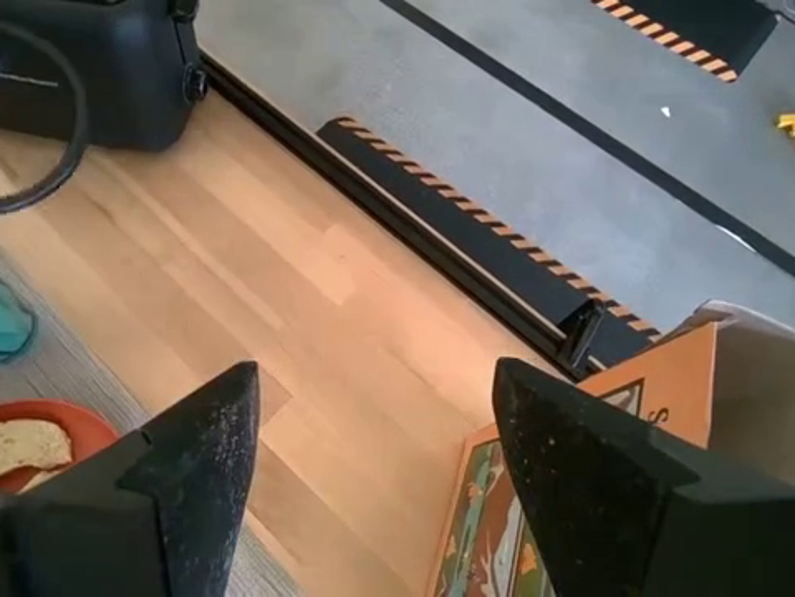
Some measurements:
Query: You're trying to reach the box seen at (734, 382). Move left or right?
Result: right
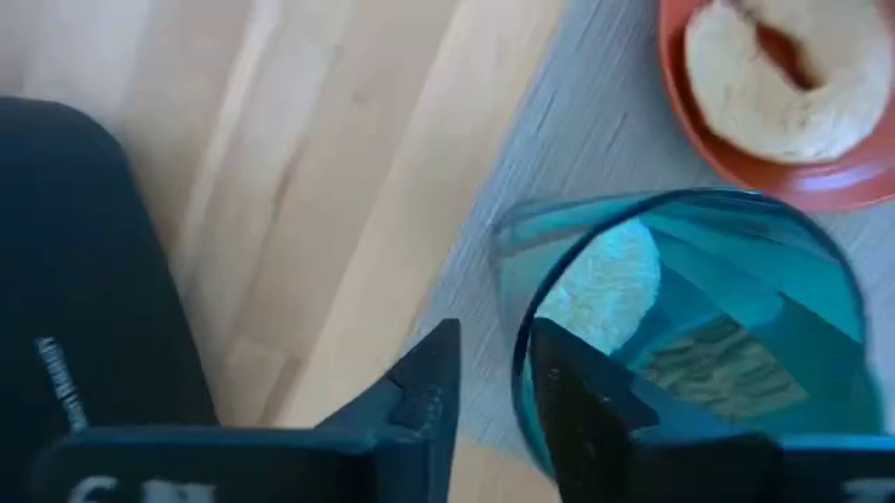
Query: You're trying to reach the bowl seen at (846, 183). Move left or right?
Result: right
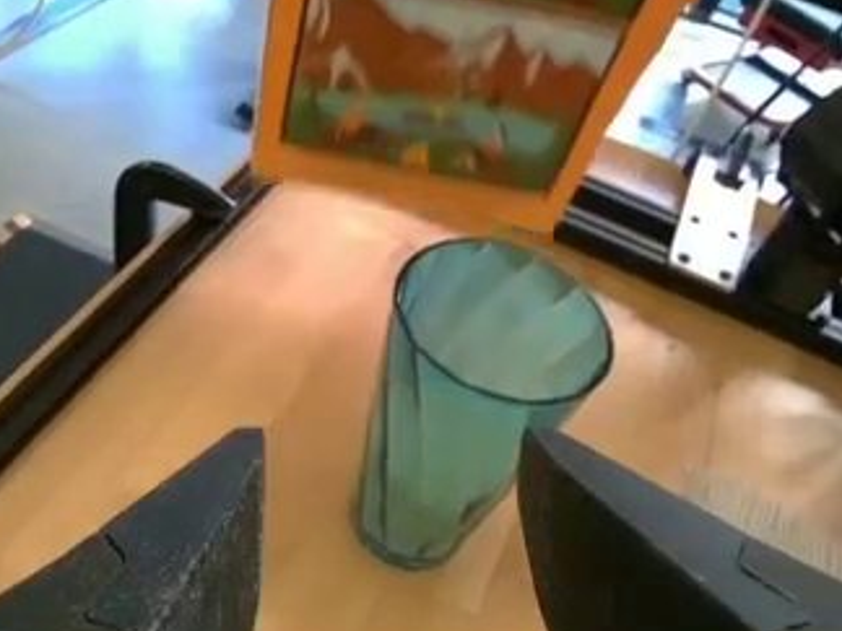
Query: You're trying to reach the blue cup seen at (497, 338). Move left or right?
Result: right
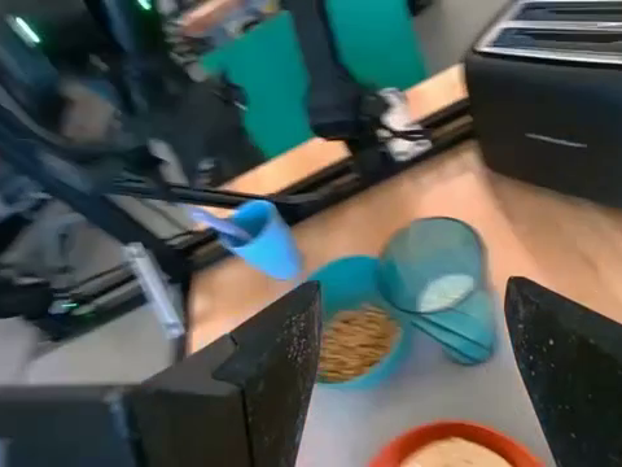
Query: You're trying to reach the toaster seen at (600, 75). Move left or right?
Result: right
